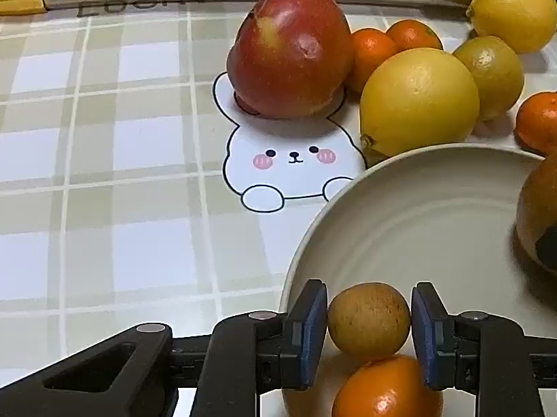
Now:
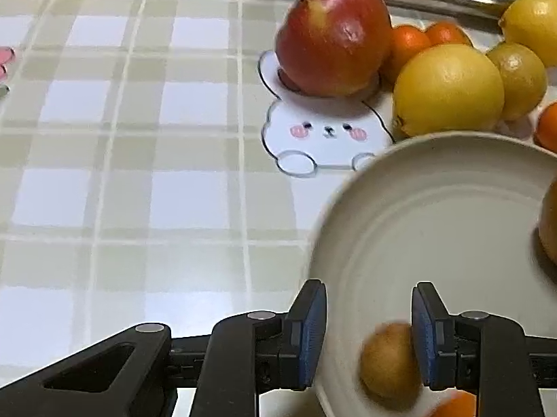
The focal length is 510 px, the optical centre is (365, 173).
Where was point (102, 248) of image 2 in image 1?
[69, 318]
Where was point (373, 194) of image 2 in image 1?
[348, 228]
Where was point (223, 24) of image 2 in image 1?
[172, 48]
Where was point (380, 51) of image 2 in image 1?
[341, 64]
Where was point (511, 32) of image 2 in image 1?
[480, 22]
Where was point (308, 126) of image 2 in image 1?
[271, 154]
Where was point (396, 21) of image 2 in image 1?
[356, 25]
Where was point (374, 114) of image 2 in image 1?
[341, 131]
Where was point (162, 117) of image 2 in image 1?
[116, 163]
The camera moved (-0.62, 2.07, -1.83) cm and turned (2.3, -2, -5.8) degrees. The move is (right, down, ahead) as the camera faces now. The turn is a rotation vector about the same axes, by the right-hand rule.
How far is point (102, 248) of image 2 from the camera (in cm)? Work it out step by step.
Same point in image 1: (69, 318)
Lens distortion: too large to triangulate
Estimated depth ≈ 19.0 cm
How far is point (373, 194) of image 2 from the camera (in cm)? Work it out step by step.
Same point in image 1: (348, 228)
Lens distortion: small
Corrected for the turn = (348, 228) rotated by (-2.3, 2, 5.8) degrees = (359, 248)
Parallax in y = 248 - 194 = 54 px
Pixels from centre = 248 - 173 = 75 px
Depth = (focal length * move down - pixels from centre * move ahead) / parallax = (510 * 2.07 - 75 * (-1.83)) / 54 = (1055.7 - (-137.25)) / 54 = 1192.95 / 54 = 22.1 cm
